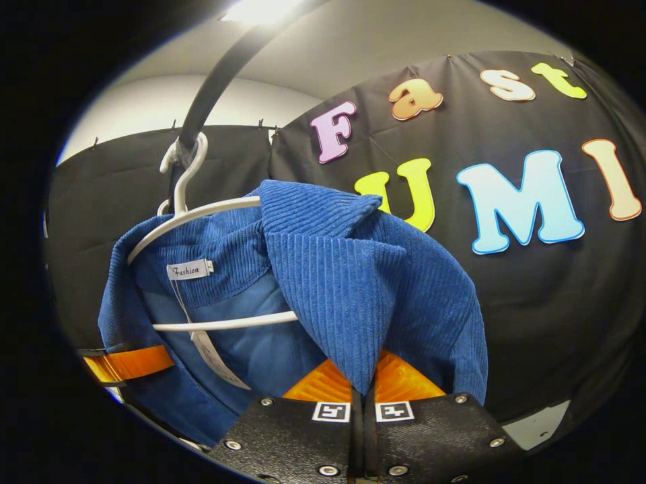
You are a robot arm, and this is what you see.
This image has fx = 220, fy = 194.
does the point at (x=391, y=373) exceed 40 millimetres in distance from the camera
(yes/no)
Yes.
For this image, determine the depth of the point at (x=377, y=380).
87 millimetres.
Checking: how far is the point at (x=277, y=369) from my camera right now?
153 millimetres.
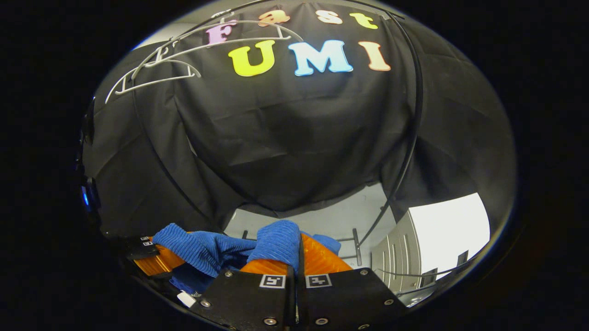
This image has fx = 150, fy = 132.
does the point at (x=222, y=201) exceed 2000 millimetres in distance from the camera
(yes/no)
No.
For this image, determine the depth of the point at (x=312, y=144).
966 millimetres.
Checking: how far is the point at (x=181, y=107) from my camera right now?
740 millimetres.
